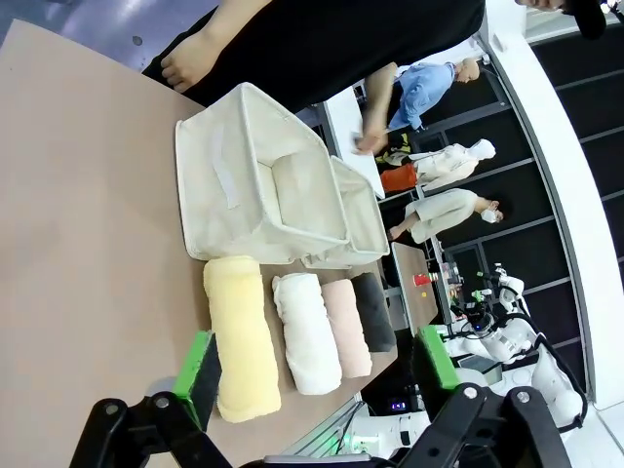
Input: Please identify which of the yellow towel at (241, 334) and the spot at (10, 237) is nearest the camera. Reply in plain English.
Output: the spot at (10, 237)
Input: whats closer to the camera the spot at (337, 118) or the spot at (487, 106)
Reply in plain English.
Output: The spot at (337, 118) is closer to the camera.
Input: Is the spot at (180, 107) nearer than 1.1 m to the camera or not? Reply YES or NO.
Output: YES
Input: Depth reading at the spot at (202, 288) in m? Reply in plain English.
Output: 0.462 m or so.
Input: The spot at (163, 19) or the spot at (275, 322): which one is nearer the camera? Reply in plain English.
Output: The spot at (275, 322) is nearer.
